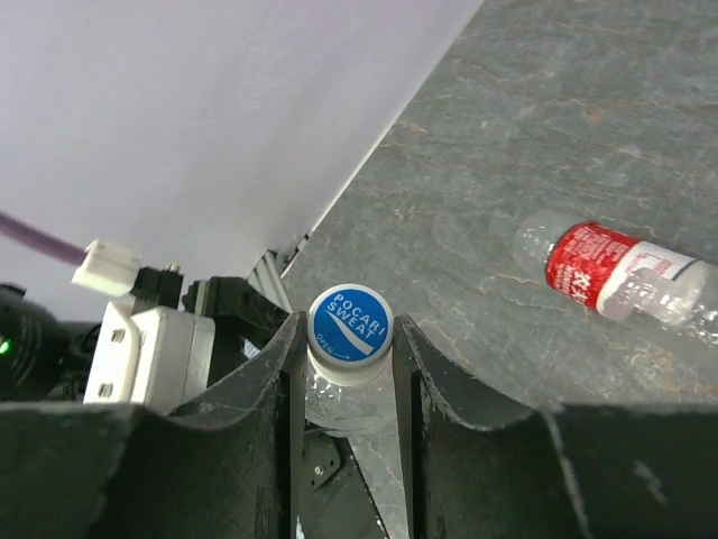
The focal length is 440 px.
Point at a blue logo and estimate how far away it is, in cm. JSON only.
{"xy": [350, 319], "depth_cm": 14.5}
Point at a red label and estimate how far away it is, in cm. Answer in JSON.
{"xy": [585, 257], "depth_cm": 32.6}
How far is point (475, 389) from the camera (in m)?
0.085
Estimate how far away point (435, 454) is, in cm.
5.9
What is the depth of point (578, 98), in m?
0.438
